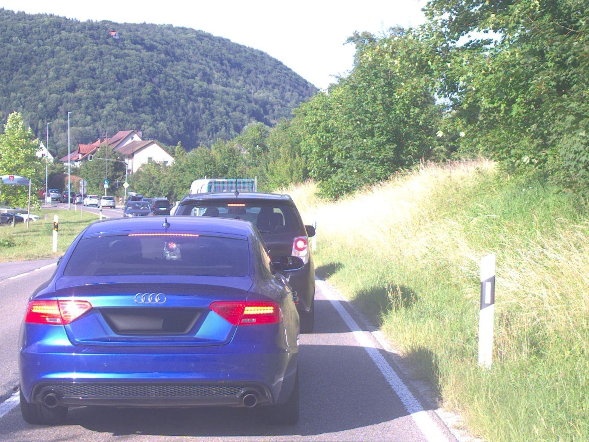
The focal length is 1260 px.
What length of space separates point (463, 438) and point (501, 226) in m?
18.7

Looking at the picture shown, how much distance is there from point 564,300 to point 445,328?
127cm

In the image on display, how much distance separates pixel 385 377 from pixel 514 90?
604 inches

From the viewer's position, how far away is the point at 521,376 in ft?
31.7

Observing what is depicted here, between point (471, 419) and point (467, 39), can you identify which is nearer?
point (471, 419)

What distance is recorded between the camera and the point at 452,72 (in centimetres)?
2695

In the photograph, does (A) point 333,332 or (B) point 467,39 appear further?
(B) point 467,39

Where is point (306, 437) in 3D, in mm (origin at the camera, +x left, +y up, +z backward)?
(-80, -1379, -8109)

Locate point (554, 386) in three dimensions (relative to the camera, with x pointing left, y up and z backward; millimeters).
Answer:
(-1913, -1211, -9285)

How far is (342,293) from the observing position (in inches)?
821

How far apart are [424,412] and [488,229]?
15.9 m

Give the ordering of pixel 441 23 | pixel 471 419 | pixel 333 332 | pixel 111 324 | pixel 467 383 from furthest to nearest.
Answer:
pixel 441 23, pixel 333 332, pixel 467 383, pixel 471 419, pixel 111 324

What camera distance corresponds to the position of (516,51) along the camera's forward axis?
2761 cm

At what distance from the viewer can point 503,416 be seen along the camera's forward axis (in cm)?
843

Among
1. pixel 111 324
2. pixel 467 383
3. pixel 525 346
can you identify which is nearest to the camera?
pixel 111 324

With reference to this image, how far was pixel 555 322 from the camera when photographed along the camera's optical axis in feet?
38.8

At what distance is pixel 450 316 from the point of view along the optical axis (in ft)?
48.1

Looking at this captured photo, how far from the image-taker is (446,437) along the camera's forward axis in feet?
26.9

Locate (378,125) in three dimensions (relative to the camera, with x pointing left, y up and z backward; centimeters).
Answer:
(-384, 433, -5773)

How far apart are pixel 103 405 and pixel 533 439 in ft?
8.44

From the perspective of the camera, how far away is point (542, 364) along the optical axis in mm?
10946

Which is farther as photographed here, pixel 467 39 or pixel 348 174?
pixel 348 174

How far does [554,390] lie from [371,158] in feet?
164
